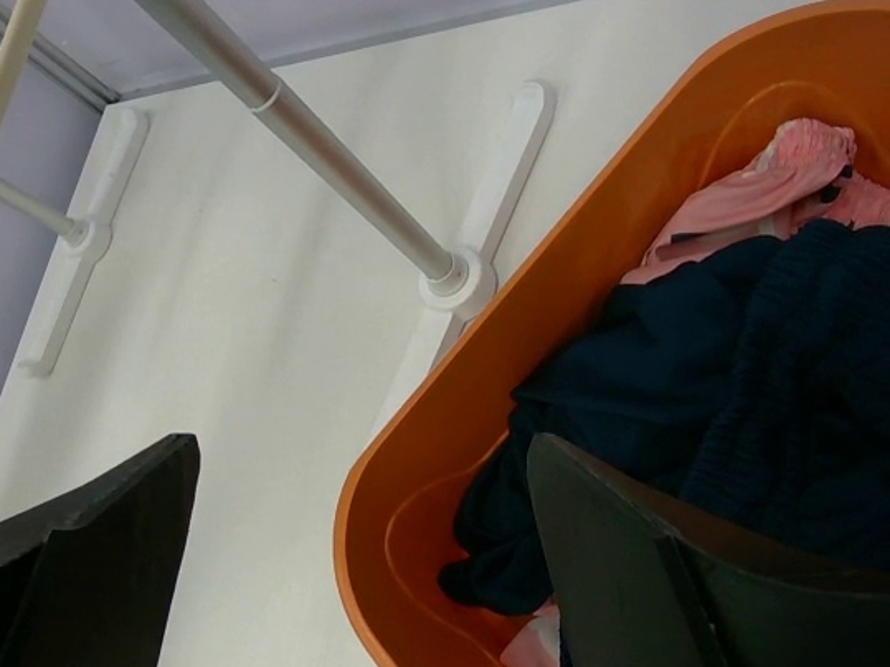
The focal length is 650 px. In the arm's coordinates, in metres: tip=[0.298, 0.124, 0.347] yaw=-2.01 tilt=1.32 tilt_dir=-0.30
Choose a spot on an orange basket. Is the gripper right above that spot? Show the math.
Orange basket: at (803, 61)
Where the gripper would land: (615, 569)
Offset right in the picture: about 0.151 m
Offset up in the picture: about 0.221 m
Picture right, in the arm's axes = (cos(yaw), sin(yaw)) = (cos(-2.01), sin(-2.01)) = (-0.425, -0.905)
Picture up, in the arm's axes = (-sin(yaw), cos(yaw)) = (0.905, -0.425)
Move = offset right * picture right + offset up * picture up = 0.151 * (-0.425, -0.905) + 0.221 * (0.905, -0.425) = (0.136, -0.231) m
Target = tip + move = (0.298, 0.124) + (0.136, -0.231) = (0.434, -0.107) m
Length of the move = sqrt(0.136^2 + (-0.231)^2) = 0.268 m
Lined up (within 0.02 m)? 0.268 >= 0.02, so no
